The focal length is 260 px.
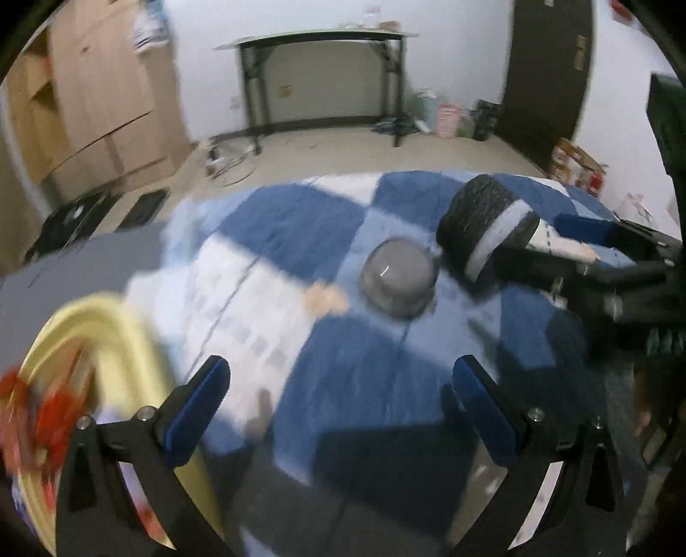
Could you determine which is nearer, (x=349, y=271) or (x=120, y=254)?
(x=349, y=271)

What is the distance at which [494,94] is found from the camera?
4.788ft

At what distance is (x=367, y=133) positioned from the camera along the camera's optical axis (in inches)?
63.45

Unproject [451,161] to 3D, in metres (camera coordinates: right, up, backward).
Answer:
(0.685, 0.754, -1.366)

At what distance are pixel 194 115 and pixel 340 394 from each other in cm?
214.0

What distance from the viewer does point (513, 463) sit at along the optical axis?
50 millimetres

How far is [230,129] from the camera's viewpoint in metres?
1.607

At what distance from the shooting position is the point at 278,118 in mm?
1630

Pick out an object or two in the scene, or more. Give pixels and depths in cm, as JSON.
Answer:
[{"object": "blue-and-white checked rug", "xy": [352, 368], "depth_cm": 14.7}]

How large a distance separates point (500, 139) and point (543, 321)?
2.330 meters

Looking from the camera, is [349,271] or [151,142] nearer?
[349,271]

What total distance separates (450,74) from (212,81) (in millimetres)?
1756

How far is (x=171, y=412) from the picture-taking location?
64mm

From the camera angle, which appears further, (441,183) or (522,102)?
(522,102)

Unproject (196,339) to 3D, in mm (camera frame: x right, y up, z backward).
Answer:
(-96, -36, -157)

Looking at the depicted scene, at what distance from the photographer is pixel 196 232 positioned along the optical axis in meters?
0.214

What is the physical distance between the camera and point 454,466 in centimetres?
11.1

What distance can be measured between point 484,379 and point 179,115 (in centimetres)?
214.4
